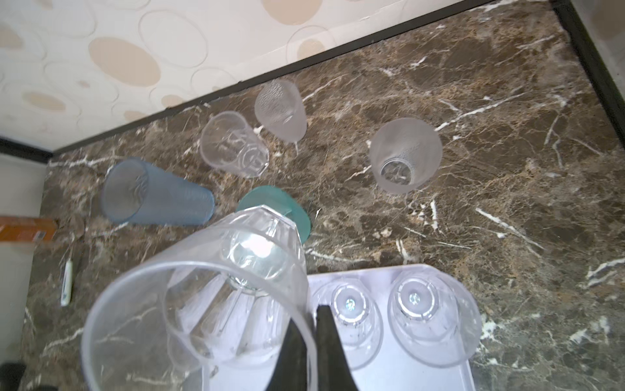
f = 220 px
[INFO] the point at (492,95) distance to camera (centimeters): 32.8
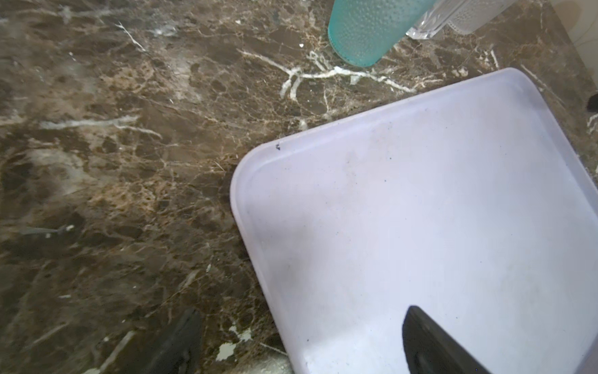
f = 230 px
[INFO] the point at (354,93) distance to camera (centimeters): 20.9
